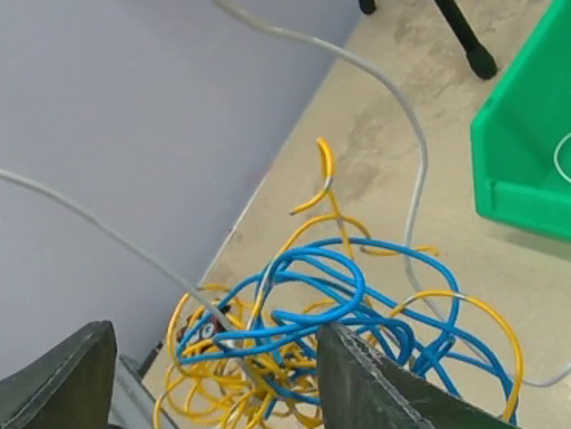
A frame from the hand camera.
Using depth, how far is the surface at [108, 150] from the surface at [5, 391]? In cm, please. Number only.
63.1
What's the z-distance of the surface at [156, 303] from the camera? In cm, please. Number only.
74.9
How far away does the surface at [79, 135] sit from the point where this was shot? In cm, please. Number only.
67.3
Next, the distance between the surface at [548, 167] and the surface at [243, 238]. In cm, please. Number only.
35.1
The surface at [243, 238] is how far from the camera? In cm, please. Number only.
70.0
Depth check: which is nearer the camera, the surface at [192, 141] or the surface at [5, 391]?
surface at [5, 391]
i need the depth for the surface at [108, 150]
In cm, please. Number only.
69.2
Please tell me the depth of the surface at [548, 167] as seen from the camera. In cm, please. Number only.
44.2
